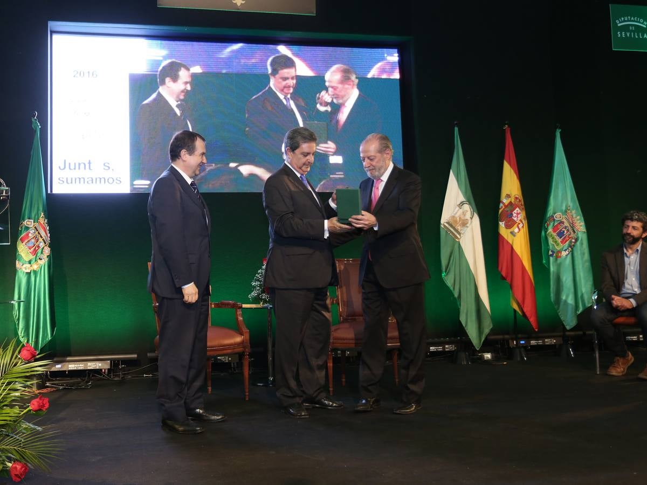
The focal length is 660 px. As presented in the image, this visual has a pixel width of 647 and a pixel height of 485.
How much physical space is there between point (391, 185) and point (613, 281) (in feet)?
7.90

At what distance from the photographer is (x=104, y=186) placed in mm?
5871

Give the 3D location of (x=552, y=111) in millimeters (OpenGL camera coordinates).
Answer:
(2393, 1369, -6865)

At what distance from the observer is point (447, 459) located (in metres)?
2.89

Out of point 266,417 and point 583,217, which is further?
point 583,217

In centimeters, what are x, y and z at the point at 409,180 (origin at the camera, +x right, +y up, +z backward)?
(51, 37, -394)

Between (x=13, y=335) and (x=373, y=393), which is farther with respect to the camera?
(x=13, y=335)

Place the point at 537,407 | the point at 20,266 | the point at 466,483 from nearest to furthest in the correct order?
the point at 466,483 < the point at 537,407 < the point at 20,266

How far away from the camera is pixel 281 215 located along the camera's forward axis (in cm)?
386

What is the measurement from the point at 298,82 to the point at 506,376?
129 inches

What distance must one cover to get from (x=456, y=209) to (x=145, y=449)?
3952 millimetres

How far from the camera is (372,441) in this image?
3.23 m

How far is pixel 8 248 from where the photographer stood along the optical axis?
5739 millimetres

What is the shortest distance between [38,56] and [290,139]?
10.6ft

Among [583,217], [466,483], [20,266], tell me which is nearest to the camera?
[466,483]

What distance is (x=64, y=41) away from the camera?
594 centimetres

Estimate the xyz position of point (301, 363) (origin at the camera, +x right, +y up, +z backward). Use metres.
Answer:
(-0.13, -0.75, -4.05)

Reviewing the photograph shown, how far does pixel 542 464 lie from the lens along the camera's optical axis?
277 centimetres

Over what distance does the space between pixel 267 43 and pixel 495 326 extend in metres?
3.56

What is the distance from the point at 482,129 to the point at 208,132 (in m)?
2.75

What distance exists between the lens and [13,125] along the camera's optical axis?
577 cm

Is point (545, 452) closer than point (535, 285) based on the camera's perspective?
Yes

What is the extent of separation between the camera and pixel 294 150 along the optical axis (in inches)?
154
